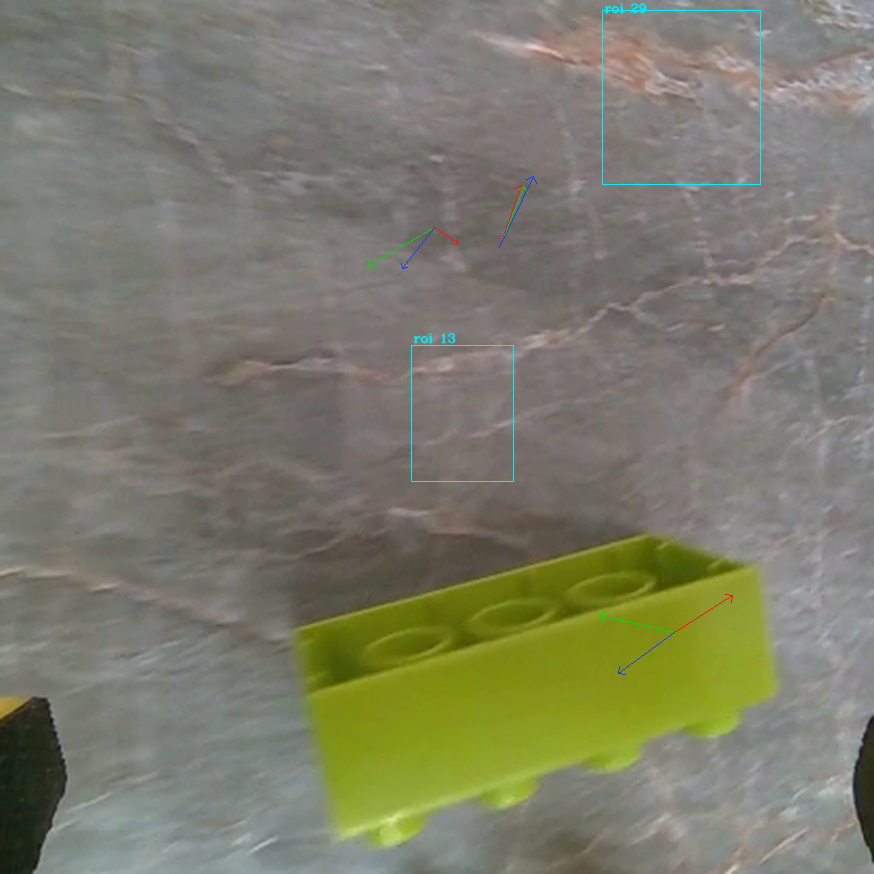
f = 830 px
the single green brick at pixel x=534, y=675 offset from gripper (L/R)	1 cm to the right
